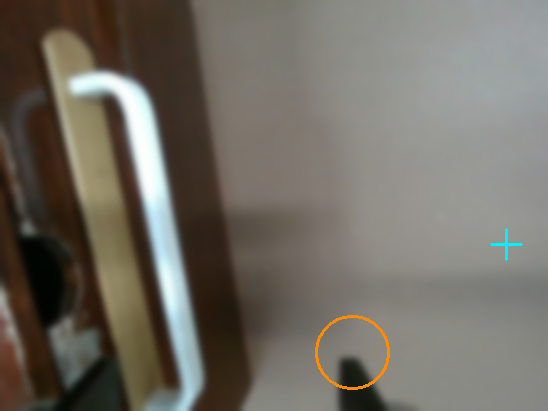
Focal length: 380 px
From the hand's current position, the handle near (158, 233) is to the left.
